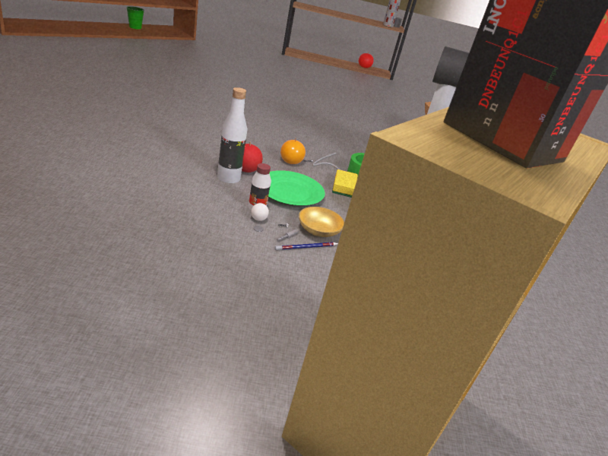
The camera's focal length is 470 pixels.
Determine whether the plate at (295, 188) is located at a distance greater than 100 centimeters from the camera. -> yes
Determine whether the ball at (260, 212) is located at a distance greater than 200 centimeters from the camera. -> no
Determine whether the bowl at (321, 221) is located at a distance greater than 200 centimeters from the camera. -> no
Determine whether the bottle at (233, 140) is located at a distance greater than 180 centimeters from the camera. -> no
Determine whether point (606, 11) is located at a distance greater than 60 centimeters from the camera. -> no
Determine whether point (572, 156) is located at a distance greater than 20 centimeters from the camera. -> yes
